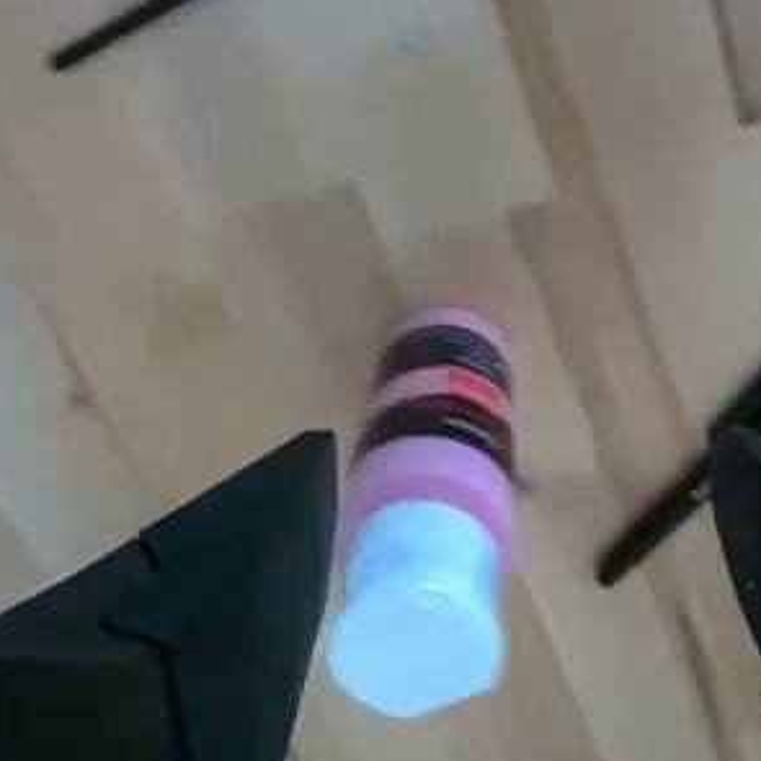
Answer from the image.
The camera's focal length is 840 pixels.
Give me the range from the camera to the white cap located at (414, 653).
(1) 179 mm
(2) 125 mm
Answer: (2)
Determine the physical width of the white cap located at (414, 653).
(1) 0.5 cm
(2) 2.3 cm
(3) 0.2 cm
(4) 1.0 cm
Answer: (2)
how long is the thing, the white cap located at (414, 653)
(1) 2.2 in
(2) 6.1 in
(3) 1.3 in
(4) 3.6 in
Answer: (3)
